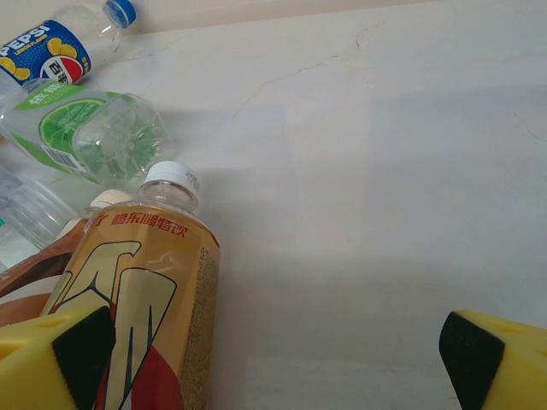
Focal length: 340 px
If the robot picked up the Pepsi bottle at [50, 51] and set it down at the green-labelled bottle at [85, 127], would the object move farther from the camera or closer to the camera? closer
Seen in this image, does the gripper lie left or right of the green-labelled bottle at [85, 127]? right
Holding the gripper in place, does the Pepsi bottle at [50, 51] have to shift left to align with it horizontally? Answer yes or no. no
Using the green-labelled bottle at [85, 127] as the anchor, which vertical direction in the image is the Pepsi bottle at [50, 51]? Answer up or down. up
